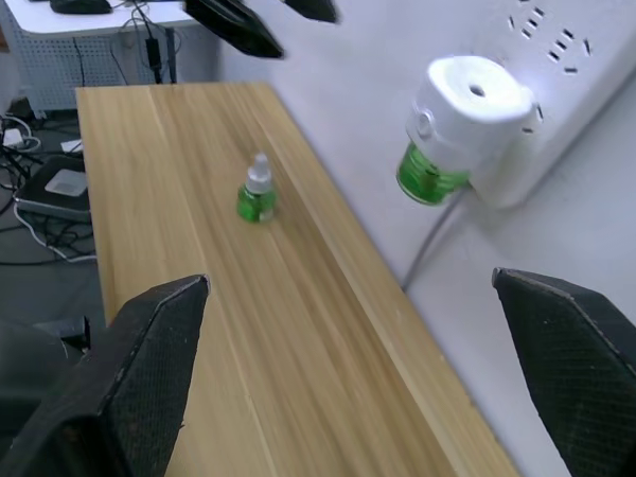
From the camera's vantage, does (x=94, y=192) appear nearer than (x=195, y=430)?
No

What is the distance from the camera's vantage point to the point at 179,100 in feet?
1.981

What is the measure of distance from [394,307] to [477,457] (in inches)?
5.93

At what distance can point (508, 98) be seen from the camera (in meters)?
0.240

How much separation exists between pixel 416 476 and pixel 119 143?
48.8 cm

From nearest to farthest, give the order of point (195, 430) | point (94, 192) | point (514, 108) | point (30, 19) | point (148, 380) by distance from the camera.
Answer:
point (148, 380)
point (514, 108)
point (195, 430)
point (94, 192)
point (30, 19)

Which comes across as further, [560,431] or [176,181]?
[176,181]

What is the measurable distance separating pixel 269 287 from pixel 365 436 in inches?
6.36

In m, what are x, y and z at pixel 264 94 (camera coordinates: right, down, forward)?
(-0.086, -0.229, 0.661)

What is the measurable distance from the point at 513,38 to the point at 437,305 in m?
0.259

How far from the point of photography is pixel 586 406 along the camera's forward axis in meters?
0.069

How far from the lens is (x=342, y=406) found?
34.8 cm

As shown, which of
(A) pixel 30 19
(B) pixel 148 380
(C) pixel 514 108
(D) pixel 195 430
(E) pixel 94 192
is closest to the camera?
(B) pixel 148 380

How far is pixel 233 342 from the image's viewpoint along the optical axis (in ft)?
1.198

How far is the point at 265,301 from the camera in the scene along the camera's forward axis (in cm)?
40.0

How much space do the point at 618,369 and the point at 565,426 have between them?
19 millimetres

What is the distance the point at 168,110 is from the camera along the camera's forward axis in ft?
1.908

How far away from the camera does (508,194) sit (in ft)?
0.935

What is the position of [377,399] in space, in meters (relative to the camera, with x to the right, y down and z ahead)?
(0.052, 0.140, 0.358)

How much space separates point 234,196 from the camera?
49.0cm

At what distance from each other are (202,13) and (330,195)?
285 millimetres

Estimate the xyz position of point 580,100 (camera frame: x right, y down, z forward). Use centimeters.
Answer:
(14.5, -7.6, 22.6)

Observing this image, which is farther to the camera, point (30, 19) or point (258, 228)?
point (30, 19)
